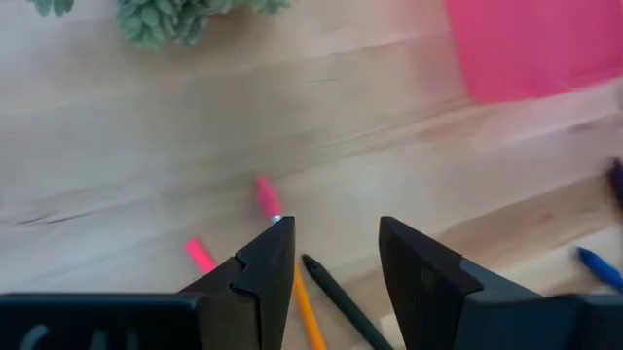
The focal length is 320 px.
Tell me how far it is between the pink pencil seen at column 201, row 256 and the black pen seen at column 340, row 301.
93 mm.
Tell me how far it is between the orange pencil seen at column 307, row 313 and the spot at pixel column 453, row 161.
146 mm.
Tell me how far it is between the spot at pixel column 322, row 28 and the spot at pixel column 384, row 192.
117 mm.
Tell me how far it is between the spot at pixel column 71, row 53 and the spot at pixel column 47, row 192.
78 mm.
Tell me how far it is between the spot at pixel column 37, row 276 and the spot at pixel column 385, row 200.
209 mm.
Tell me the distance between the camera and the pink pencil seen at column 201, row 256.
189 mm.
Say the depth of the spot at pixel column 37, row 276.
171 mm.
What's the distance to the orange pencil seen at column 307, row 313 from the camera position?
201 mm.
